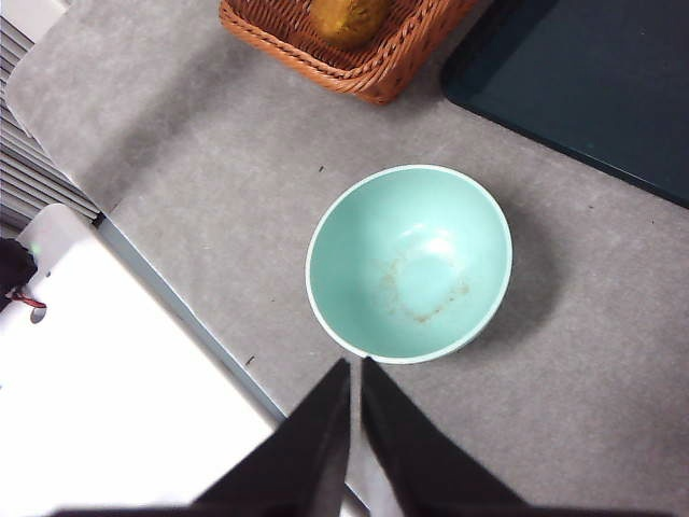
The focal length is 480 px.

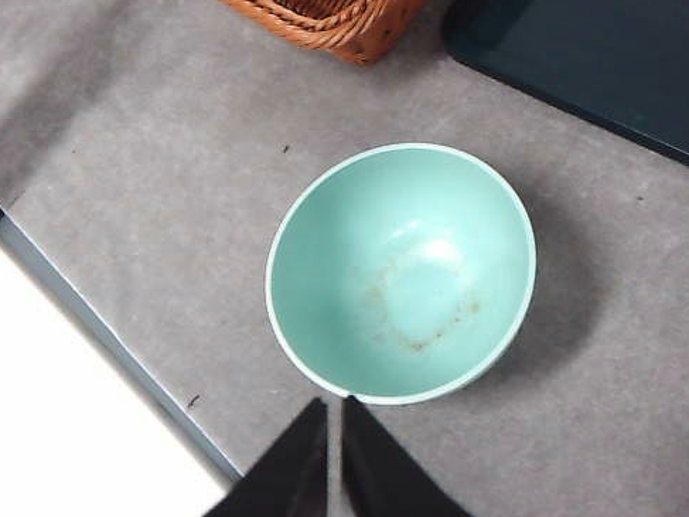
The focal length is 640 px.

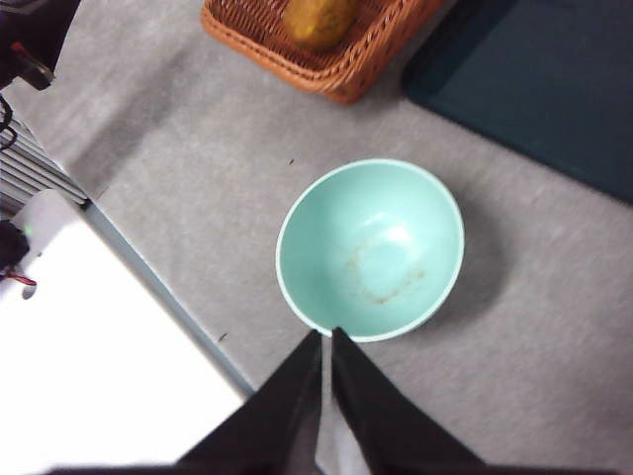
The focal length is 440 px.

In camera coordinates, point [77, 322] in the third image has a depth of 40.4 cm.
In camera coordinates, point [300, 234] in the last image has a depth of 31.5 cm.
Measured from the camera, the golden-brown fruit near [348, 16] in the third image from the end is 37.7 cm away.
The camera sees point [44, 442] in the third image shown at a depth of 36.8 cm.
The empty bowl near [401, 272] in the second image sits 33.3 cm from the camera.
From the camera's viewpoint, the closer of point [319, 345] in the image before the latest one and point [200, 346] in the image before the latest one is point [319, 345] in the image before the latest one.
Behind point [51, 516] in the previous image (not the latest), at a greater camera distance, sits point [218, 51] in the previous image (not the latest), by 9.1 cm.
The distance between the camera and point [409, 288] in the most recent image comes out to 31.2 cm.
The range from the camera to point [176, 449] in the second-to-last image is 33.9 cm.
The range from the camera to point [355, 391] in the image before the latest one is 27.1 cm.
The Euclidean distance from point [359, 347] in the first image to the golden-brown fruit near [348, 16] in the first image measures 25.8 cm.
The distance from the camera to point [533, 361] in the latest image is 27.0 cm.
